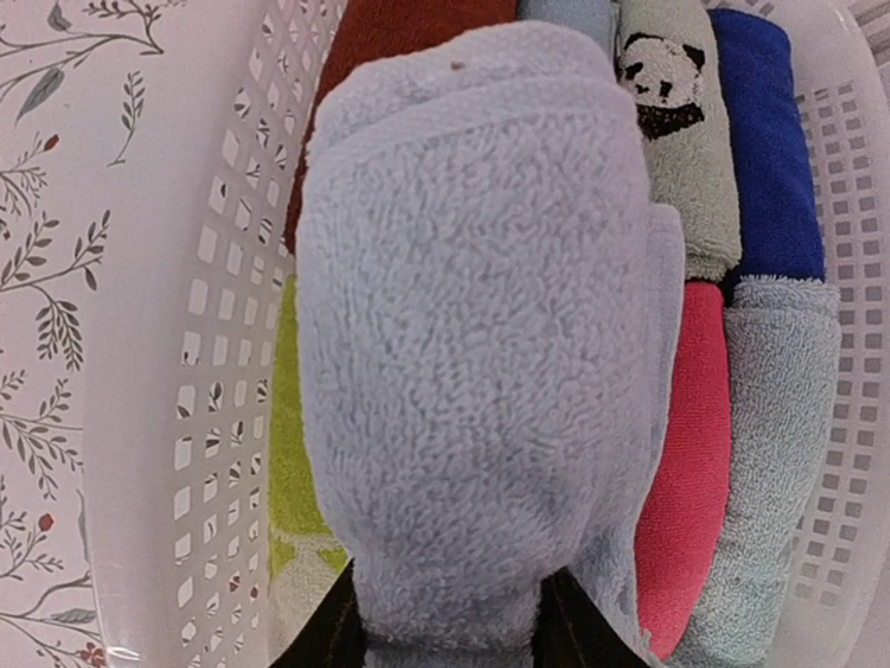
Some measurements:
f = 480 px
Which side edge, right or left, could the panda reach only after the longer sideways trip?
left

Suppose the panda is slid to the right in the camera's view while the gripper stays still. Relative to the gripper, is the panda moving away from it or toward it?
away from it

